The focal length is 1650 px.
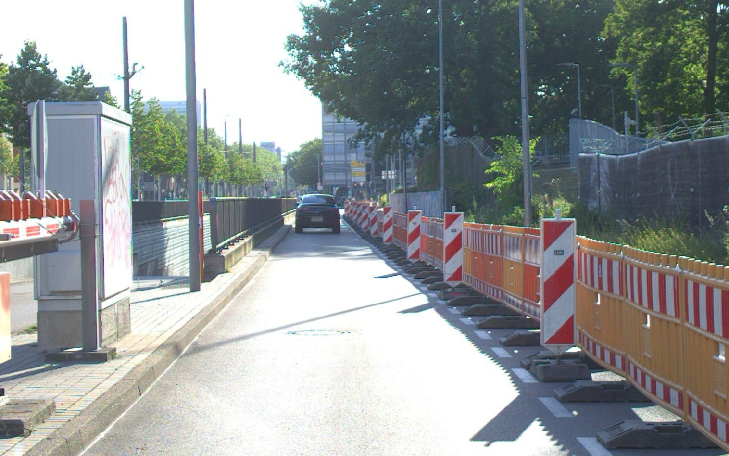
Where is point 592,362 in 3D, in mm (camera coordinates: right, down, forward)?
(1952, 1145, 14103)

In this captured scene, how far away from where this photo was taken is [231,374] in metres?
14.1

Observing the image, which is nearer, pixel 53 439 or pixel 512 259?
pixel 53 439

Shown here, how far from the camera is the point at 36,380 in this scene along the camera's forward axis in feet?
41.0

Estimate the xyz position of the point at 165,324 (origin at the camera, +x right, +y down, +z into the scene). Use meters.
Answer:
(-2.18, 1.04, 18.02)

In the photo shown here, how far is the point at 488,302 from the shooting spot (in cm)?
2269

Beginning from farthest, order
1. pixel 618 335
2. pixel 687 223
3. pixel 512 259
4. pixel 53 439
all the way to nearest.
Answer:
pixel 687 223 > pixel 512 259 > pixel 618 335 > pixel 53 439

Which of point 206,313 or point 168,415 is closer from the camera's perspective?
point 168,415

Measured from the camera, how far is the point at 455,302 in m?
24.1

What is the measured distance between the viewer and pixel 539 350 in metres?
16.2

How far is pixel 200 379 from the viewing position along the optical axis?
13.7 meters

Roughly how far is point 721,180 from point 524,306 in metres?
9.03

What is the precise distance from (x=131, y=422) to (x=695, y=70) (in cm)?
5969

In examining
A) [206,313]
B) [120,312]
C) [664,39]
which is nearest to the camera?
[120,312]

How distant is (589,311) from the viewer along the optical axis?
528 inches

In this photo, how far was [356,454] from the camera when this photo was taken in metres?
9.85

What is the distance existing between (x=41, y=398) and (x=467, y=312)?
10.9 metres

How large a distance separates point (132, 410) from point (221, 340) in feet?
19.7

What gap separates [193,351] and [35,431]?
6.13m

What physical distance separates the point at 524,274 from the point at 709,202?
31.4 feet

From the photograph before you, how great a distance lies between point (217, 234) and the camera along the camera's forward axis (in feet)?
93.7

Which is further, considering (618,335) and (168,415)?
(618,335)

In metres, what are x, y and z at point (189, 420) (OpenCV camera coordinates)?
(-1.19, 1.31, 11.28)
